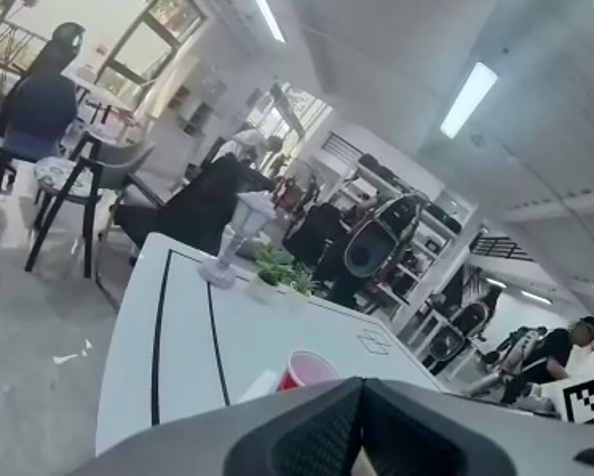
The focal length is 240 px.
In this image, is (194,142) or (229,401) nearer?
(229,401)

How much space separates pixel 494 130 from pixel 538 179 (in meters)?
0.826

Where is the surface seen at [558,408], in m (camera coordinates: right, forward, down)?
(0.249, 0.113, 0.168)

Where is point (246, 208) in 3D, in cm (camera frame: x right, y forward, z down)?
(-8.7, 42.9, -5.1)

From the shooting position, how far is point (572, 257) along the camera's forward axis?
213.7 cm

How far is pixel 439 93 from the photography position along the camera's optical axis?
2.155 meters

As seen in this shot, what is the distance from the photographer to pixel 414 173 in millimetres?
3954

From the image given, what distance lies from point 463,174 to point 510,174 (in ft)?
2.809

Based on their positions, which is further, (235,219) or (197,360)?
(235,219)

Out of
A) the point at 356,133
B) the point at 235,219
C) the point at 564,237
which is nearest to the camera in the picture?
the point at 235,219

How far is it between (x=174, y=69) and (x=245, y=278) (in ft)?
13.927

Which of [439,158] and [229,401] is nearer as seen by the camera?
[229,401]

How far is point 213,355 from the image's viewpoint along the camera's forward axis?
0.293 metres

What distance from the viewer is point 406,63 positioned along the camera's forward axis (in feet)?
7.070

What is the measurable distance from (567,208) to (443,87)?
1982 mm

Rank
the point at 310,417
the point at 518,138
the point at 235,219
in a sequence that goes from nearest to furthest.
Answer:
the point at 310,417, the point at 235,219, the point at 518,138

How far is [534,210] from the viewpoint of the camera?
2261 mm

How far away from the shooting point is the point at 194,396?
8.72 inches

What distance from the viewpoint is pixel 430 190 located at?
12.559 ft

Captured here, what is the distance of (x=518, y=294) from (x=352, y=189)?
12.185 feet

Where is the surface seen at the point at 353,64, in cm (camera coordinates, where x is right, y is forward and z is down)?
(62.9, 281.8, -230.9)

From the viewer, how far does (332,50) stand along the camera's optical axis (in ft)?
9.244

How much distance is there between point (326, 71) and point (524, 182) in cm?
322.6
